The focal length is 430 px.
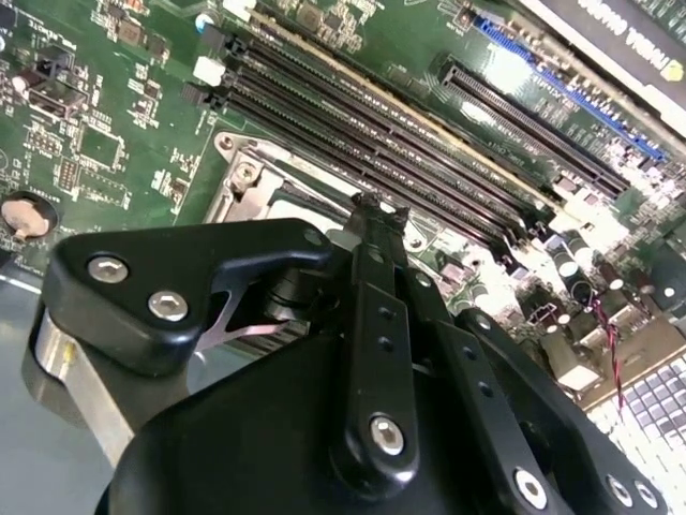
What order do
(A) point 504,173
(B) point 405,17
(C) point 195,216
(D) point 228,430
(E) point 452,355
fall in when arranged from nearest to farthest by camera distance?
(D) point 228,430 → (E) point 452,355 → (B) point 405,17 → (A) point 504,173 → (C) point 195,216

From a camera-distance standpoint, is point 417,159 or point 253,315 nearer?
point 253,315

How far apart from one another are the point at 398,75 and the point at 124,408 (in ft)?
0.451

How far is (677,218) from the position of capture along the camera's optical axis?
0.186 meters

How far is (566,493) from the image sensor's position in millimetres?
79

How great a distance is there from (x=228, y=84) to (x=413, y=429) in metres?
0.127

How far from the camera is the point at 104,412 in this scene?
0.066 m

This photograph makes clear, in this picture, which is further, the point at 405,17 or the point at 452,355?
the point at 405,17

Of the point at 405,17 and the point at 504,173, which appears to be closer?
the point at 405,17

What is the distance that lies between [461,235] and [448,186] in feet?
0.085

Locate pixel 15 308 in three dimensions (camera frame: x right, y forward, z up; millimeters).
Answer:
(-157, 203, -26)

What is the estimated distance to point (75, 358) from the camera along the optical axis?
0.234ft

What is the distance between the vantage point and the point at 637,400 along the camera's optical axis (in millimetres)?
192

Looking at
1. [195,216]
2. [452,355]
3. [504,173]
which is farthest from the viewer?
[195,216]

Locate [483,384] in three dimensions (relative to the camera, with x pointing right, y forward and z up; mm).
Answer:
(28, 83, -25)

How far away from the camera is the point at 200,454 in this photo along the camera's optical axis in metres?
0.055

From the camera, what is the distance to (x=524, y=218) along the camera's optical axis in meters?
0.181

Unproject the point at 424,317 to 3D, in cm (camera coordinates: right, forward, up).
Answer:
(2.1, 10.5, -1.5)

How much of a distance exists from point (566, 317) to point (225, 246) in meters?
0.180

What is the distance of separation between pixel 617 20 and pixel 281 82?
108 mm

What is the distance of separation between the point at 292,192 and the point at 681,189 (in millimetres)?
165

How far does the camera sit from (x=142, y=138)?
0.566 feet

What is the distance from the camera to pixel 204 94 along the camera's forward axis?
0.143m
